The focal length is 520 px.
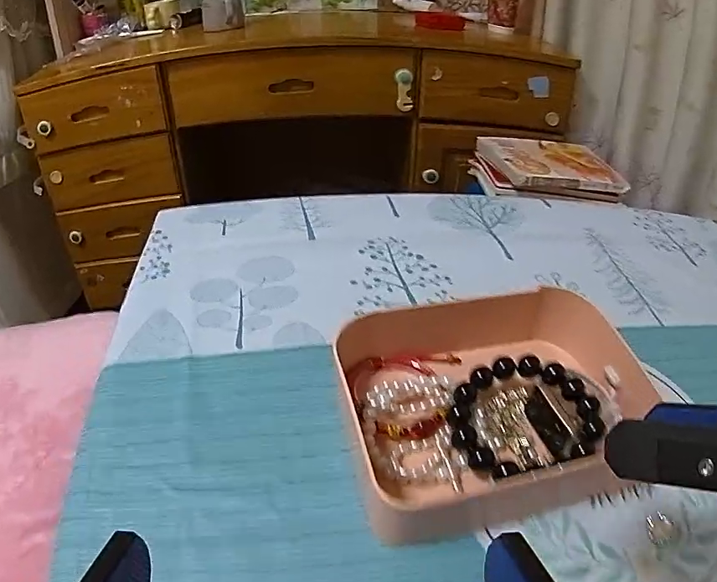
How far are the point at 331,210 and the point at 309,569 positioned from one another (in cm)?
34.1

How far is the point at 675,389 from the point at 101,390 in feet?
1.344

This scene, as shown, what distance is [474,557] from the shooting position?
23.0 centimetres

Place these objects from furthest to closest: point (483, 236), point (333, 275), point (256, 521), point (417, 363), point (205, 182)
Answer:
point (205, 182) > point (483, 236) > point (333, 275) > point (417, 363) > point (256, 521)

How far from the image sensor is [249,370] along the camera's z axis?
32.8 cm

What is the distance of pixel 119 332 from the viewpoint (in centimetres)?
35.7

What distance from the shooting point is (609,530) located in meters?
0.240

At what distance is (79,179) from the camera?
1.038m

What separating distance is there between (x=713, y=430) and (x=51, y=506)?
467 mm

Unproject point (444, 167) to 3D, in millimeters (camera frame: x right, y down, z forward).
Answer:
(189, -278, 1109)

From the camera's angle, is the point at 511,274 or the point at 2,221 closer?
the point at 511,274

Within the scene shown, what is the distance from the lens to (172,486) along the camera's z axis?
0.257 meters

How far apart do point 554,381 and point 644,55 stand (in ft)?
2.767

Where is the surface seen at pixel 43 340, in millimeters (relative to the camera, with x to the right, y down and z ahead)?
(-376, 43, 536)

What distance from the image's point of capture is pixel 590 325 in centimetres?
31.9

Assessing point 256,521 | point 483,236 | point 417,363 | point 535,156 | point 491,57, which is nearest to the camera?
point 256,521

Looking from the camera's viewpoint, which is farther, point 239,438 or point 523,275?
point 523,275

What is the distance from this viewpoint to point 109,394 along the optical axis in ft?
1.015

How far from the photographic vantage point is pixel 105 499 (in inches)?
9.76

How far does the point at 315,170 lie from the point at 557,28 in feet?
2.462

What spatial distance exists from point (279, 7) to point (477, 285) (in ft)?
4.208

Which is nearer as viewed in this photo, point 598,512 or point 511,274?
point 598,512

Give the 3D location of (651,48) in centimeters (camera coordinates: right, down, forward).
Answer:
(54.6, -48.7, 77.9)
